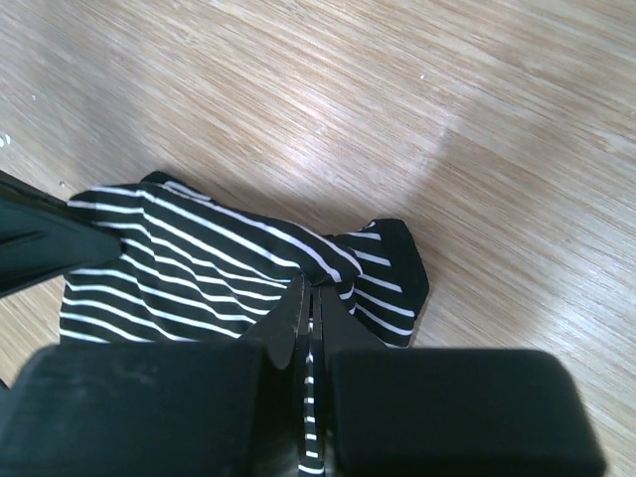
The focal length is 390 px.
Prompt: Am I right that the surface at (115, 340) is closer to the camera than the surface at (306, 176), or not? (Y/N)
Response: N

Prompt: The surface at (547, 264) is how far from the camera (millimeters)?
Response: About 146mm

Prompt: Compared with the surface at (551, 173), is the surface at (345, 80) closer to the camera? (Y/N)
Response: N

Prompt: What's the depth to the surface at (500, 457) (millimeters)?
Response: About 29mm

